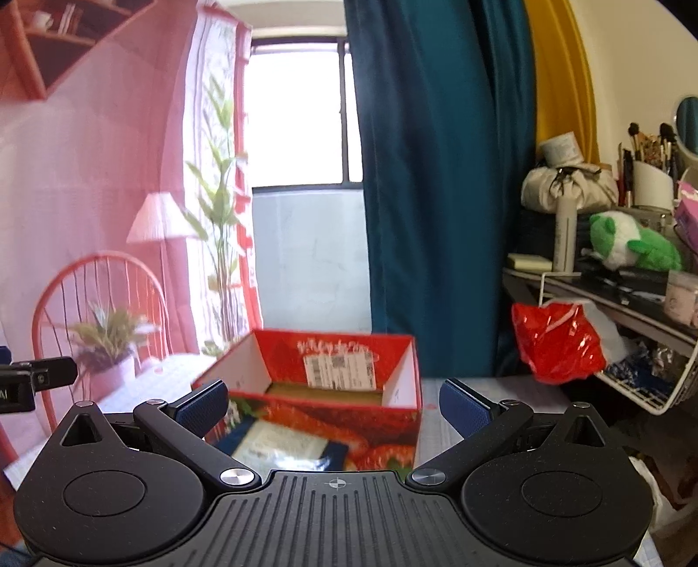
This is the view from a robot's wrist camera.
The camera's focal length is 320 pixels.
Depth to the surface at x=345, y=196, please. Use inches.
About 84.7 inches
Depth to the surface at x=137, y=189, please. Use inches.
About 25.3 inches
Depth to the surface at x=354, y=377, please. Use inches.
About 23.5 inches
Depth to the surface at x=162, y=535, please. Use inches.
About 1.5 inches
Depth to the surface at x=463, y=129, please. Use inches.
About 19.7 inches
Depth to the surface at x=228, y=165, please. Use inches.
About 39.5 inches
